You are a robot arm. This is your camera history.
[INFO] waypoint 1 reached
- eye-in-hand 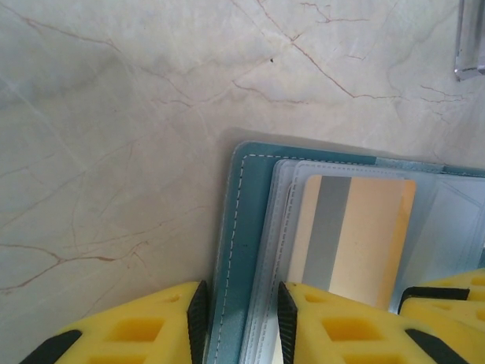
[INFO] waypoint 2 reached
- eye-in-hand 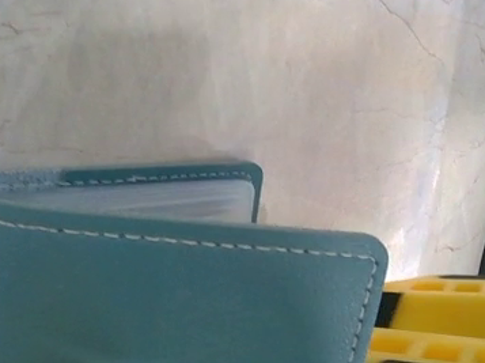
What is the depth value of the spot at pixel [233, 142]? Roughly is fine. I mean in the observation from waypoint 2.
0.14 m
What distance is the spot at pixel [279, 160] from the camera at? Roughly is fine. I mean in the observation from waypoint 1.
0.09 m
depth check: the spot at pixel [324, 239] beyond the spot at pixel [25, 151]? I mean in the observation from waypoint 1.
Yes
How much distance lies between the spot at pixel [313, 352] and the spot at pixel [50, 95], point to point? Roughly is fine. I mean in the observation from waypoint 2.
0.07 m
